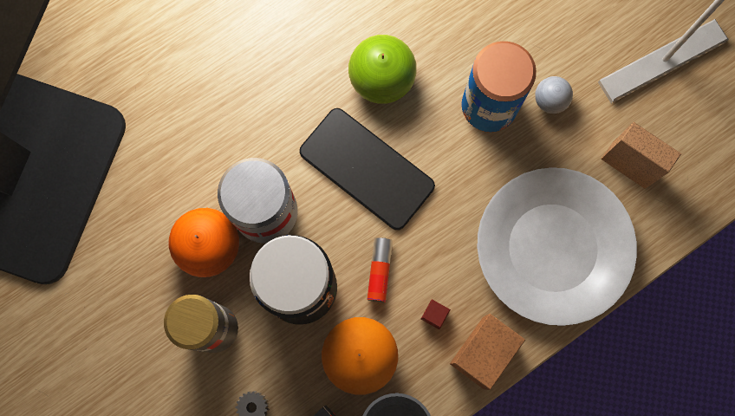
Query: From this vantage point, how far off is the spot at column 55, row 191? [cm]
Result: 97.6
Query: The spot at column 371, row 316: less than 170cm from camera?
Result: yes
Query: The can at column 497, row 86 — depth? [cm]
Result: 88.0
Query: distance camera the box at column 640, row 156
[cm]
Result: 91.2
Query: Between the spot at column 286, row 182 and the spot at column 548, row 367, which is at greater depth?
Result: spot at column 548, row 367
Query: Check whether the distance from the camera to the spot at column 26, row 175 is below 140cm.
Result: yes
Query: Say the depth of the gear at column 253, row 399. [cm]
Result: 92.0
